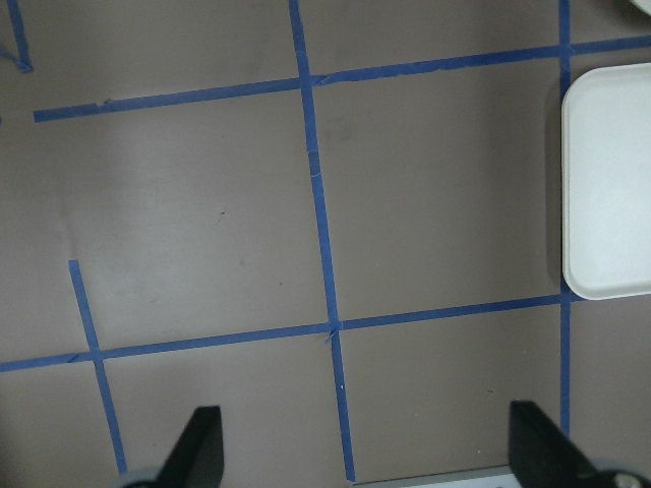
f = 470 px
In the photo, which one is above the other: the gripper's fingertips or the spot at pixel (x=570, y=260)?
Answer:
the spot at pixel (x=570, y=260)
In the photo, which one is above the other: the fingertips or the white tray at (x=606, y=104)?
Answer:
the white tray at (x=606, y=104)
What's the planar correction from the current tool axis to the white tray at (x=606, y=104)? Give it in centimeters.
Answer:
right: 24.7 centimeters, up: 15.6 centimeters
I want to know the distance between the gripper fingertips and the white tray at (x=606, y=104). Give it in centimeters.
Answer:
~41.9 centimeters
